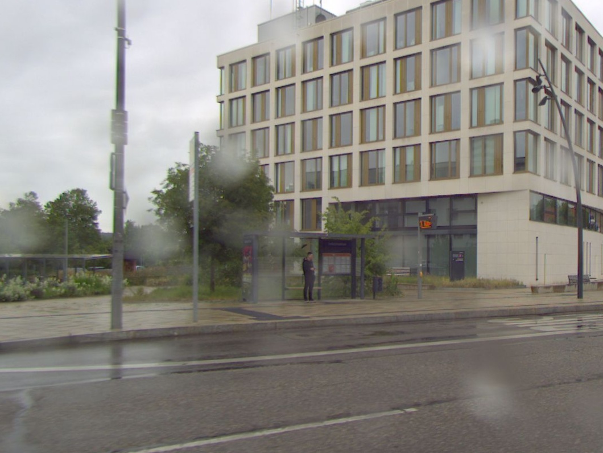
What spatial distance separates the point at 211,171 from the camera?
2210 centimetres

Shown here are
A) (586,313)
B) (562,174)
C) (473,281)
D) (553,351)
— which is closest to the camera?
(553,351)

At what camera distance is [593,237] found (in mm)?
47387

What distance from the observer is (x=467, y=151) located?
38.2 meters

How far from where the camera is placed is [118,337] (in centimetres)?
1058

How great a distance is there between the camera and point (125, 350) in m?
10.5

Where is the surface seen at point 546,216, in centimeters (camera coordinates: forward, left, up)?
(3735, -1716, 69)

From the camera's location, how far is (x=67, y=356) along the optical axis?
33.5 ft

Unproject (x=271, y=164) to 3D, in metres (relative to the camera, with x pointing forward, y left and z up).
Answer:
(51.58, 2.52, 5.29)

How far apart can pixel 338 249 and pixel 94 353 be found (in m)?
13.3

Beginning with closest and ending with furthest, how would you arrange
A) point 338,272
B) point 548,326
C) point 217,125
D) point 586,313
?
1. point 548,326
2. point 586,313
3. point 338,272
4. point 217,125

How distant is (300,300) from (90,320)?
969cm

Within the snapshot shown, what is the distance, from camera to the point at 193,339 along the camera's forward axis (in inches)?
429

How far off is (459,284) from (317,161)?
70.4ft

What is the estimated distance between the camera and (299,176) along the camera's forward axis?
4942 centimetres

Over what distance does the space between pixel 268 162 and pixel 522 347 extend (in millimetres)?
44441

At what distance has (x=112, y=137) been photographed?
11.2m

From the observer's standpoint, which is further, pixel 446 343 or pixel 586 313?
pixel 586 313

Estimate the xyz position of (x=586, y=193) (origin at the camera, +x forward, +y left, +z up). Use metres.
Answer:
(44.32, -23.84, 2.75)

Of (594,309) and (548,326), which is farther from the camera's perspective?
(594,309)

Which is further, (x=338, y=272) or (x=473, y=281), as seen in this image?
(x=473, y=281)

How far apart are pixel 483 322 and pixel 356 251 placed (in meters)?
13.2

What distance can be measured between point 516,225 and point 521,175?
3.13 meters
